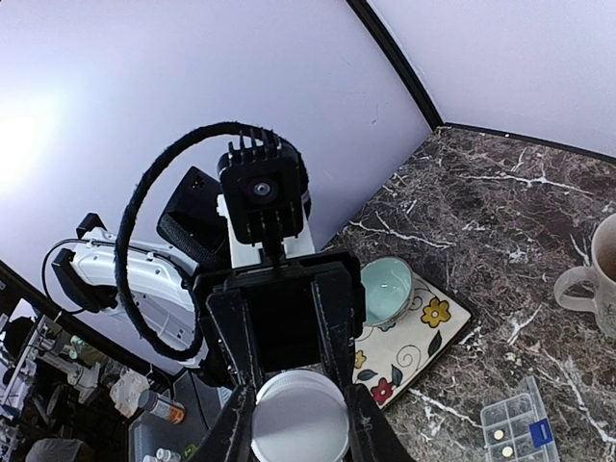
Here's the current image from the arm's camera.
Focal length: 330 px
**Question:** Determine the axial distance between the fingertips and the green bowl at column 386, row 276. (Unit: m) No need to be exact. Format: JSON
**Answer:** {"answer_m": 0.37}

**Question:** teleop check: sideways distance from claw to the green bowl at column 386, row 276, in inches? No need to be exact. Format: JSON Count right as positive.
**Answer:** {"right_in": 5}

